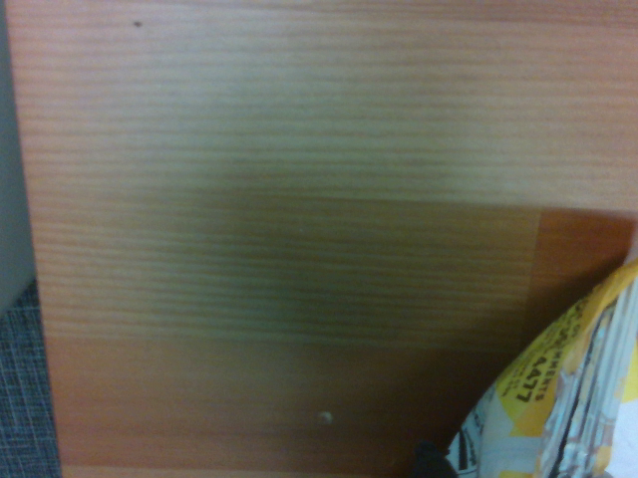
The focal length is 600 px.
How far apart are the surface at <596, 362> and the surface at <321, 139> in real space, point to point? Roughly is fine. 79 mm
Between the surface at <590, 238> and the surface at <194, 441>, how far is it? Roughly is fine. 122 mm
Work out how far the surface at <408, 366> is from the camera's viewpoint. Roughly is fine. 168 mm
